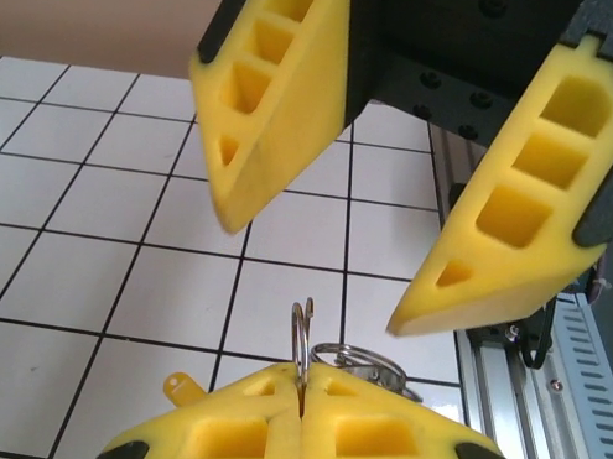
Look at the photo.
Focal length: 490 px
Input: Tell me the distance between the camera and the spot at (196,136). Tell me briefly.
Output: I'd estimate 58.7 cm.
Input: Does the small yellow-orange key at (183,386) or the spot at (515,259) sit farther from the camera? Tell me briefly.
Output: I'd go with the small yellow-orange key at (183,386).
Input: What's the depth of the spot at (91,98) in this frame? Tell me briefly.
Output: 61.9 cm, roughly.
